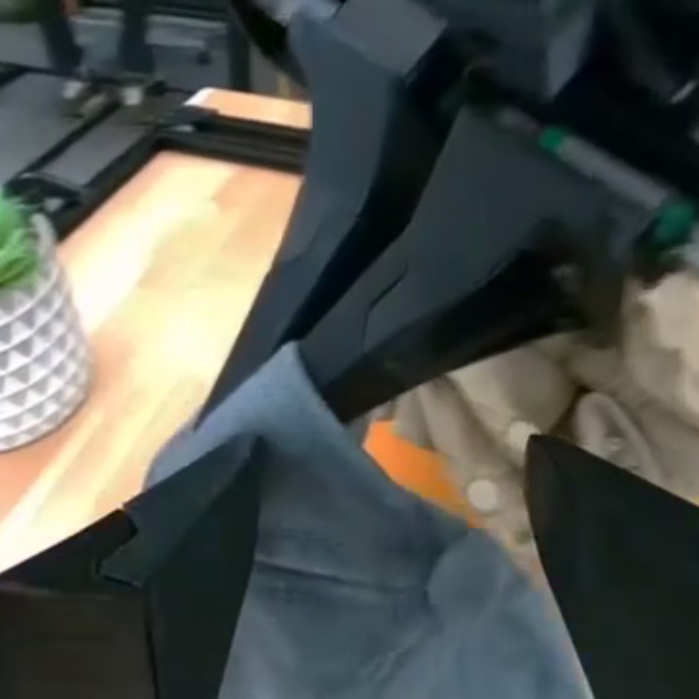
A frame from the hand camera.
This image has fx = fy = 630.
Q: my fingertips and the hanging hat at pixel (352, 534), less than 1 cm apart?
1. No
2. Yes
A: 1
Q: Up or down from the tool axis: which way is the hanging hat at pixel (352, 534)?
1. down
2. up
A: 1
